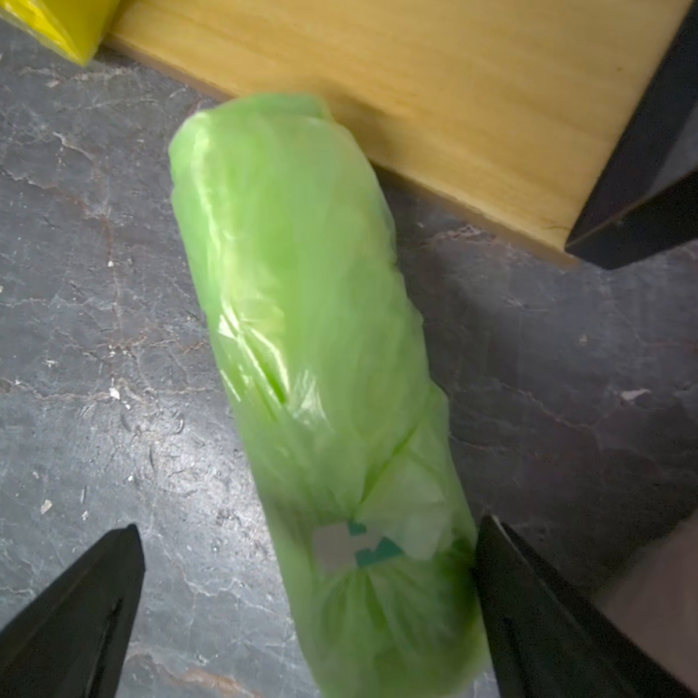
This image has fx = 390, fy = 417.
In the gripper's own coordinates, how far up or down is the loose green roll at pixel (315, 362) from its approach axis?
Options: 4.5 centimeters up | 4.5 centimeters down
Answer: 4.5 centimeters up
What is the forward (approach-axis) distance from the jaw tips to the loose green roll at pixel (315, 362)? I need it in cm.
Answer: 1.3 centimeters
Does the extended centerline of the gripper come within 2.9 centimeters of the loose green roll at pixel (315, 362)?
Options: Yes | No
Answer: No
